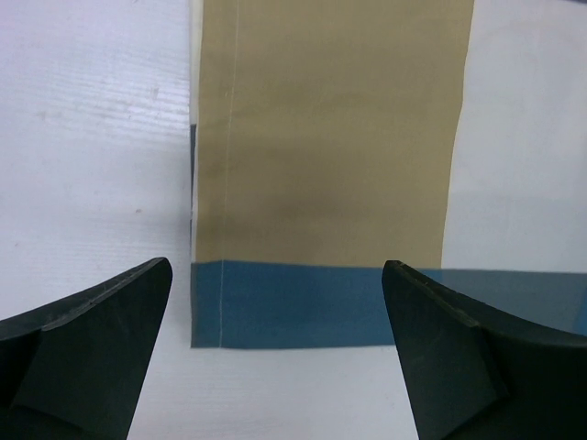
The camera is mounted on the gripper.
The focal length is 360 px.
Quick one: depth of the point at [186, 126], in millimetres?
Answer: Close to 219 mm.
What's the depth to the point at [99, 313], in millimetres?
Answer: 94 mm.
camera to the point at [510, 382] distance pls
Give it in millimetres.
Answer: About 64 mm from the camera.
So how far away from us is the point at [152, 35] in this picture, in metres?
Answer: Depth: 0.205 m.
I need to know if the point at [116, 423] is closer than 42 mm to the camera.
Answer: no
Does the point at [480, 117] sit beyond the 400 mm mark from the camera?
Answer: no
